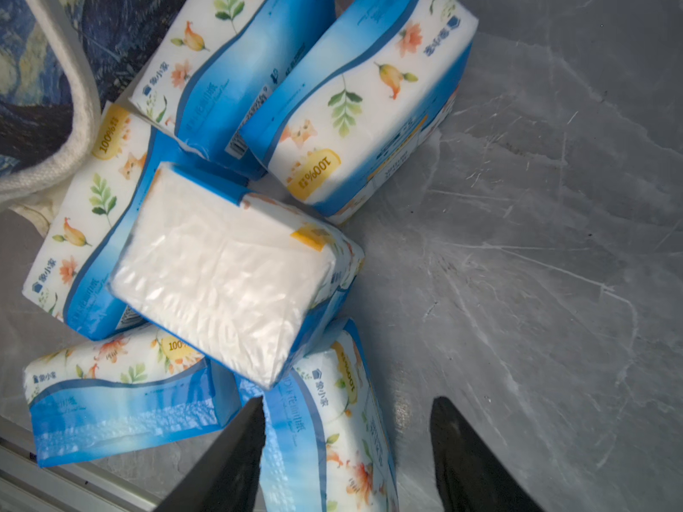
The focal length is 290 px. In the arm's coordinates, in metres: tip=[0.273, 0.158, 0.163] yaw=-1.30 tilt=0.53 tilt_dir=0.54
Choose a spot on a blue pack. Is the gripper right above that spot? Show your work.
Blue pack: pixel (324, 443)
Going straight down, the gripper lands at: (377, 322)
Offset right in the image ≈ -0.023 m
Offset up in the image ≈ -0.046 m
Image right, in the arm's axes = (cos(yaw), sin(yaw)) = (cos(-1.30), sin(-1.30)) = (0.267, -0.964)
Image up, in the arm's axes = (-sin(yaw), cos(yaw)) = (0.964, 0.267)
Move = offset right × image right + offset up × image up = -0.023 × (0.267, -0.964) + (-0.046) × (0.964, 0.267) = (-0.050, 0.010) m
Goal = tip + move = (0.273, 0.158) + (-0.050, 0.010) = (0.223, 0.168) m
Distance to move = √((-0.050)² + 0.010²) = 0.051 m
Lined up (within 0.02 m)? 0.051 ≥ 0.02, so no
